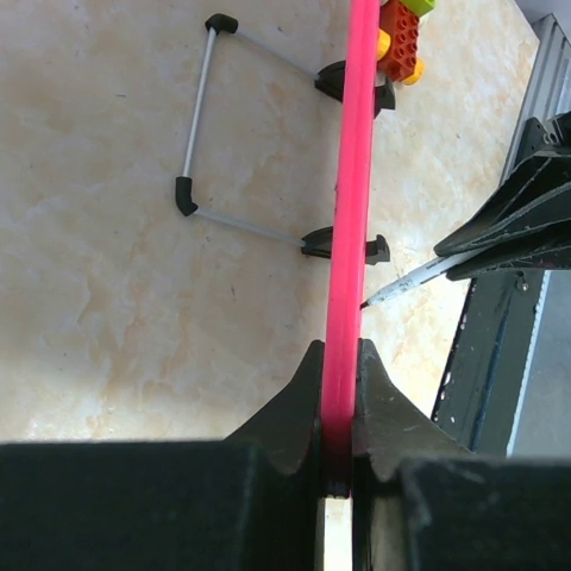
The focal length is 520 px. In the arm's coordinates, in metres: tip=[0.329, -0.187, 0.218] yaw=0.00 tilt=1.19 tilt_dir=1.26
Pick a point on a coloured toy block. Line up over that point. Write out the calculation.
Coloured toy block: at (400, 23)
Going straight down, the gripper lands at: (132, 374)
Offset right in the picture ≈ 0.203 m
Offset up in the picture ≈ 0.330 m
Picture right, in the arm's axes = (cos(yaw), sin(yaw)) = (cos(0.00), sin(0.00)) = (1.000, 0.000)
Picture up, in the arm's axes = (-sin(yaw), cos(yaw)) = (0.000, 1.000)
Move = offset right × picture right + offset up × picture up = 0.203 × (1.000, 0.000) + 0.330 × (0.000, 1.000) = (0.203, 0.330) m
New position = tip + move = (0.329, -0.187) + (0.203, 0.330) = (0.532, 0.143) m
Length of the move = √(0.203² + 0.330²) = 0.387 m
Lined up already (within 0.02 m)? 0.387 ≥ 0.02, so no
